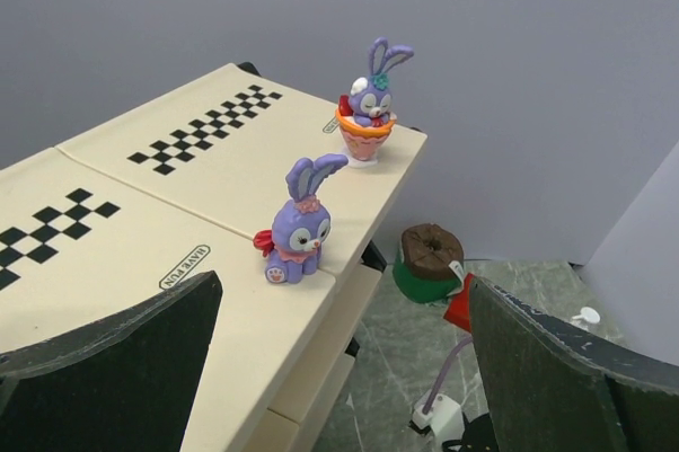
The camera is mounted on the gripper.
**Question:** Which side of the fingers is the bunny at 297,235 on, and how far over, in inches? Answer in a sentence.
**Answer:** The horizontal offset in the image from the tool tip to the bunny at 297,235 is 1.2 inches to the left.

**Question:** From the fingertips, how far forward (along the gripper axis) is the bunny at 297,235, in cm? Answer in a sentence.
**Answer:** Measured along the approach axis, the fingertips are short of the bunny at 297,235 by 7.5 centimetres.

